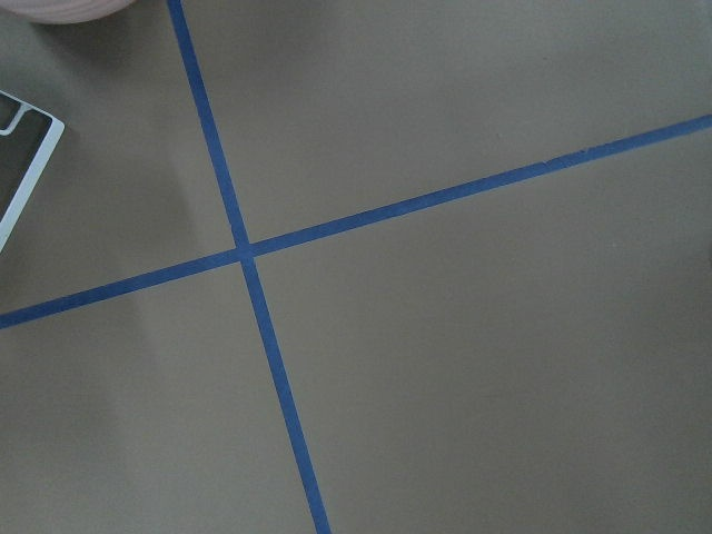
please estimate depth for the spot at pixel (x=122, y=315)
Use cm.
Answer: 36.9 centimetres
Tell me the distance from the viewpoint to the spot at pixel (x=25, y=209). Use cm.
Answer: 36.8 centimetres
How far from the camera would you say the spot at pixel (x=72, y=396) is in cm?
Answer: 36.4 centimetres
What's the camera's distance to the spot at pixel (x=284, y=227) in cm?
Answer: 37.9 centimetres
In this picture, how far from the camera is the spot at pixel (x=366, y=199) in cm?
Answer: 38.4 centimetres
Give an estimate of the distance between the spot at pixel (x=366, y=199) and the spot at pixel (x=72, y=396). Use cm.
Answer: 25.2 centimetres
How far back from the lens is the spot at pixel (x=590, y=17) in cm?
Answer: 40.1 centimetres
